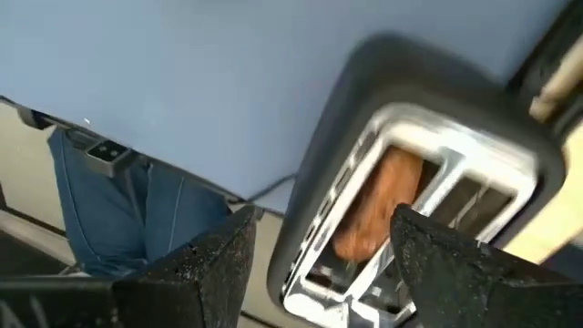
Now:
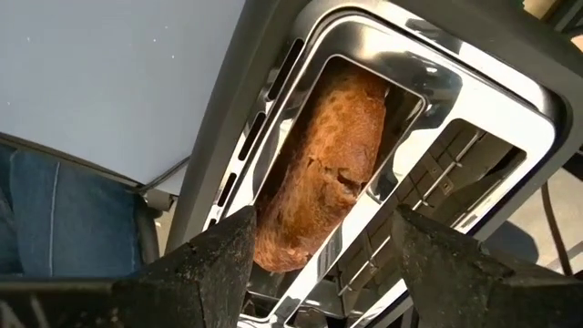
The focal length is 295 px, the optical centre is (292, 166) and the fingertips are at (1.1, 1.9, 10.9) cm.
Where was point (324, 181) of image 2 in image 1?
[385, 204]
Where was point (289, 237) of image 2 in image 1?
[364, 236]
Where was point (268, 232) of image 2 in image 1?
[351, 233]
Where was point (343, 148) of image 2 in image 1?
[396, 188]
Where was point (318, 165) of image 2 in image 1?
[382, 195]
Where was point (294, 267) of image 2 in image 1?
[366, 257]
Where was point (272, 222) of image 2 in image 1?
[354, 227]
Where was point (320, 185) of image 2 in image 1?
[382, 206]
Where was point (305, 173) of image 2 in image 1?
[375, 199]
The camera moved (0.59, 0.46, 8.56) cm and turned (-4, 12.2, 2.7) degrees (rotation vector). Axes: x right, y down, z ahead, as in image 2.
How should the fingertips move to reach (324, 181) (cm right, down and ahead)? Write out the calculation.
Same point in image 1: (385, 204)
Lens distortion: small
Without the rotation = (385, 204) rotated by (4, -12.2, -2.7) degrees = (320, 179)
Disparity in x = 320 - 324 = -4 px, too small to triangulate
Depth by eye ≈ 10.3 cm
Right of the camera = (x - centre x) × depth / focal length = (324 - 292) × 10.3 / 295 = 1.1 cm
Down from the camera = (y - centre y) × depth / focal length = (181 - 166) × 10.3 / 295 = 0.5 cm
Offset = (right, down, depth) - fingertips = (1.1, 0.5, 10.3) - (1.1, 1.9, 10.9) = (0.0, -1.4, -0.6) cm
Between the fingers? maybe
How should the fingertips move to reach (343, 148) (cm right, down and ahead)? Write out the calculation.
Same point in image 1: (396, 188)
Lens distortion: small
Without the rotation = (396, 188) rotated by (4, -12.2, -2.7) degrees = (330, 163)
Disparity in y = 163 - 148 = 15 px
Pixels from centre = 163 - 166 = -3 px
Depth = (focal length × move down - pixels from centre × move ahead) / disparity = (295 × 0.46 - (-3) × 8.56) / 15 = (135.7 - (-25.68)) / 15 = 161.38 / 15 = 10.8 cm
Right of the camera = (x - centre x) × depth / focal length = (343 - 292) × 10.8 / 295 = 1.9 cm
Down from the camera = (y - centre y) × depth / focal length = (148 - 166) × 10.8 / 295 = -0.7 cm
Offset = (right, down, depth) - fingertips = (1.9, -0.7, 10.8) - (1.1, 1.9, 10.9) = (0.8, -2.6, -0.1) cm
Between the fingers? no
